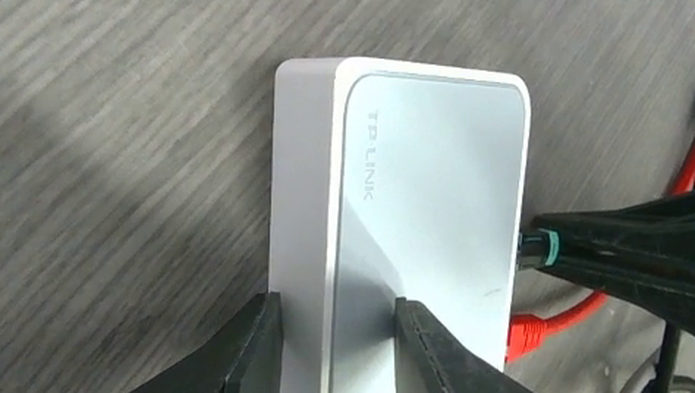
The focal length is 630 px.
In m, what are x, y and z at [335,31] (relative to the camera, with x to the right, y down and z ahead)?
(-0.003, -0.040, 0.155)

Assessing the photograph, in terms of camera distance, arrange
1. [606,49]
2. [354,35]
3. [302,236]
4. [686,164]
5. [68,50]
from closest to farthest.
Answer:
[68,50], [302,236], [354,35], [606,49], [686,164]

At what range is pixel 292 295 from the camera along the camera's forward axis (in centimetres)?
14.2

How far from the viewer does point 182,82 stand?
0.132 metres

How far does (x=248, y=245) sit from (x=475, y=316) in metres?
0.067

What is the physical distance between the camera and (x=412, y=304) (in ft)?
0.443

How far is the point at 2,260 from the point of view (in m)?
0.114

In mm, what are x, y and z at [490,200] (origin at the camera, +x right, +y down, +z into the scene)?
(38, 1, 168)

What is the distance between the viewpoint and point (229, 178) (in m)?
0.142

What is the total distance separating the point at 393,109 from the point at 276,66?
2.9 cm

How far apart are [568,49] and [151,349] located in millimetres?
168

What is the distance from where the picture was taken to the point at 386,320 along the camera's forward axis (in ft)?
0.486

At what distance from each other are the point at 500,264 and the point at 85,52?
0.118 meters

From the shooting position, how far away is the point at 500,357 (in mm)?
185

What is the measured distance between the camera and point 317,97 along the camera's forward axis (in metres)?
0.131

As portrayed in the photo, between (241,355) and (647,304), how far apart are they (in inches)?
5.77

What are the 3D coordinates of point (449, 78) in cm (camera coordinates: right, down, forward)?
(2.4, -2.7, 14.9)

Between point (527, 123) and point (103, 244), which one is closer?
point (103, 244)

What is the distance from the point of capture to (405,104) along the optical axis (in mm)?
141

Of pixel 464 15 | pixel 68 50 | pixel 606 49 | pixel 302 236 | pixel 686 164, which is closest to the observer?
pixel 68 50

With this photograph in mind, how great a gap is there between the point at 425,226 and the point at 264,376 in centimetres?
5.9

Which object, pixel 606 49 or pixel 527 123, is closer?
pixel 527 123

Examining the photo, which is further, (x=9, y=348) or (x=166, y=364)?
(x=166, y=364)
